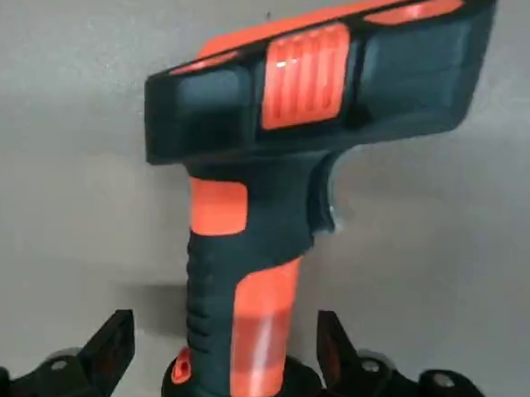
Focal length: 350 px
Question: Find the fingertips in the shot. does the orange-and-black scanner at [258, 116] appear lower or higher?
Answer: higher

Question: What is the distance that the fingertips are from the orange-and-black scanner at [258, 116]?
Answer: 3.8 inches

